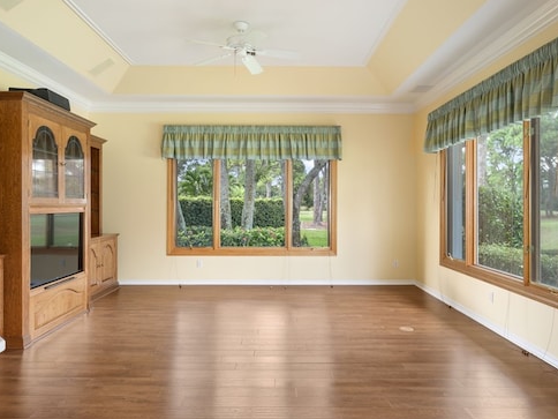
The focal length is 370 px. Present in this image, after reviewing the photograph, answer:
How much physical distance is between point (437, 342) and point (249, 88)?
3.86 meters

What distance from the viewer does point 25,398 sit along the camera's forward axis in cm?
237

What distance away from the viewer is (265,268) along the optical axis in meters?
5.69

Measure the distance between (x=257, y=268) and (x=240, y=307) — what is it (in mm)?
1279

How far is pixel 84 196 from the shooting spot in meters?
4.21

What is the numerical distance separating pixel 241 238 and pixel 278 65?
258cm

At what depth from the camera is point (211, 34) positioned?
3960mm

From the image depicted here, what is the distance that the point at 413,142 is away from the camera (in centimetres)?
568

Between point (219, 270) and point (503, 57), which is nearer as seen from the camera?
point (503, 57)

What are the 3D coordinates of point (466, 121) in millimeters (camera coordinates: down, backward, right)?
(-925, -3886, 1976)

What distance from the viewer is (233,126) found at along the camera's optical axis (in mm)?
5564

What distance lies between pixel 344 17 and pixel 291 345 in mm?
3184

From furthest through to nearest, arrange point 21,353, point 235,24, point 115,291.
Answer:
point 115,291 > point 235,24 > point 21,353

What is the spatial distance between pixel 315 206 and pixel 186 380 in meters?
3.59

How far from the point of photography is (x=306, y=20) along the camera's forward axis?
3.70 m

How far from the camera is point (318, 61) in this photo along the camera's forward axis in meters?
4.76

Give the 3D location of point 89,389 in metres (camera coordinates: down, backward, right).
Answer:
(1.22, -2.49, -1.28)

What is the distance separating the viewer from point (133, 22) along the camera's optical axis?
3.76 metres

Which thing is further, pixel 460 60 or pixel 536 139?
pixel 460 60

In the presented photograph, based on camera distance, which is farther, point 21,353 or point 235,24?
point 235,24

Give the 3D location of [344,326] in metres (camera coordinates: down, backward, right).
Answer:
(1.20, -3.79, 0.67)

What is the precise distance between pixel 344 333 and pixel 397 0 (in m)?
3.14

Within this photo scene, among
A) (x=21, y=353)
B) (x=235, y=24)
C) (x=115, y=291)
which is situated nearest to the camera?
(x=21, y=353)
